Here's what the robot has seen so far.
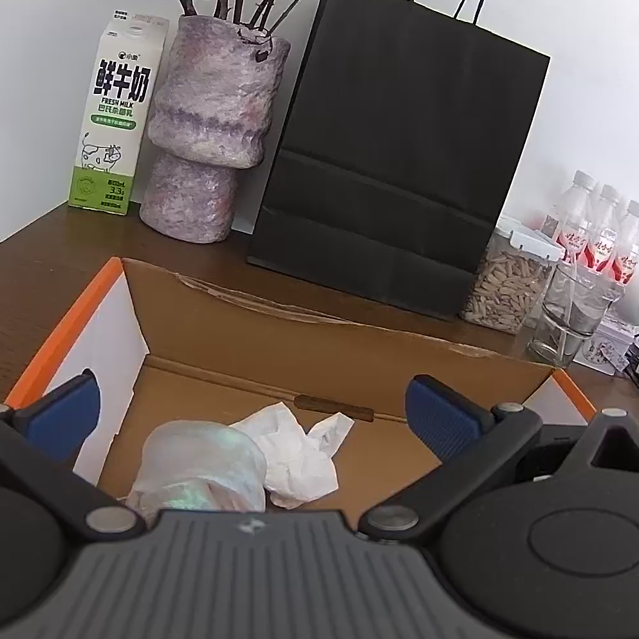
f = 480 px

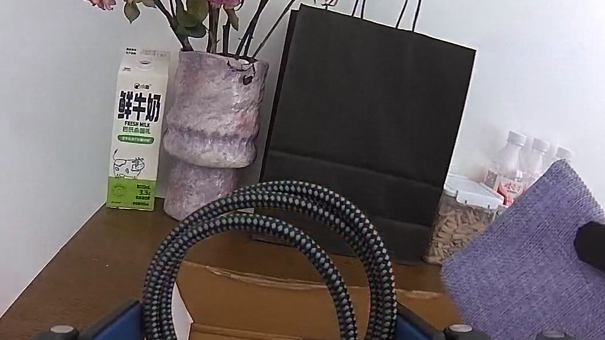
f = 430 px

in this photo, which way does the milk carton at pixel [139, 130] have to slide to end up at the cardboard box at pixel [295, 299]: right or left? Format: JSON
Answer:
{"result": "right"}
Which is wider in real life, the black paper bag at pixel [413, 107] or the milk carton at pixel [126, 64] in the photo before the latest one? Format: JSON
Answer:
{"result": "black paper bag"}
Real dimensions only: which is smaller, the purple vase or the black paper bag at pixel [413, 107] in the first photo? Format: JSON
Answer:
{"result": "purple vase"}
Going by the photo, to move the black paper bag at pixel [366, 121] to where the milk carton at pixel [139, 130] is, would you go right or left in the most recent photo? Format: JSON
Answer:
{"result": "left"}
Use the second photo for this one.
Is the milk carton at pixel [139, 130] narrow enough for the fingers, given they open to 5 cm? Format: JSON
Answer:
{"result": false}
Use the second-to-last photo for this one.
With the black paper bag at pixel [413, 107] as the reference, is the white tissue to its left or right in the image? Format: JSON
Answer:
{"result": "left"}
